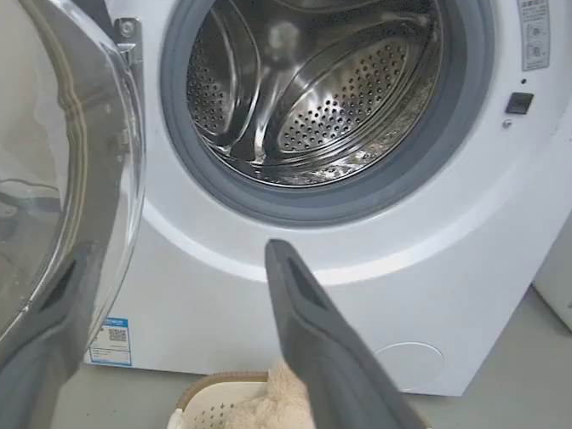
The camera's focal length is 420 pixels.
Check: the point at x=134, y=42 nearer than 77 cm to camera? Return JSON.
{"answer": true}
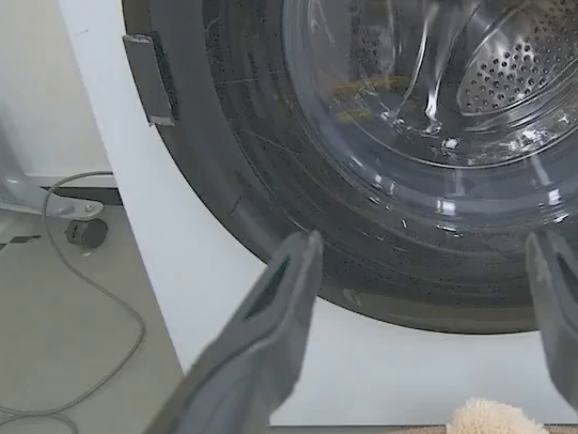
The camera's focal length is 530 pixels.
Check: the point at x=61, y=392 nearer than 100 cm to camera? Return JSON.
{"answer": true}
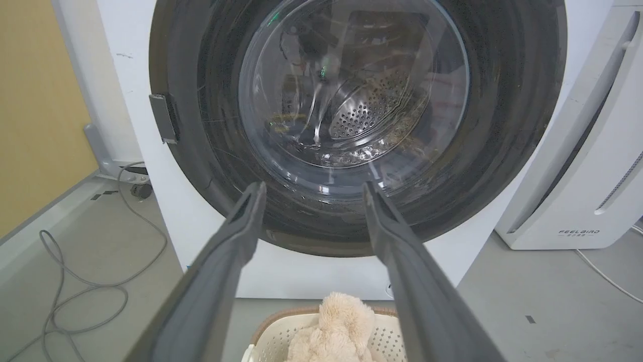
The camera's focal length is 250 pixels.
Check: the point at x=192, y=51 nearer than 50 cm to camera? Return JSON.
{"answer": true}
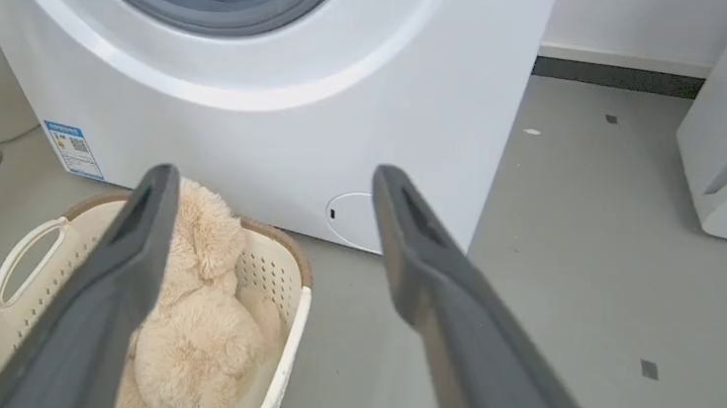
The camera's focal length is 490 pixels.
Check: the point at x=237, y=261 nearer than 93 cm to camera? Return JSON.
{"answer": true}
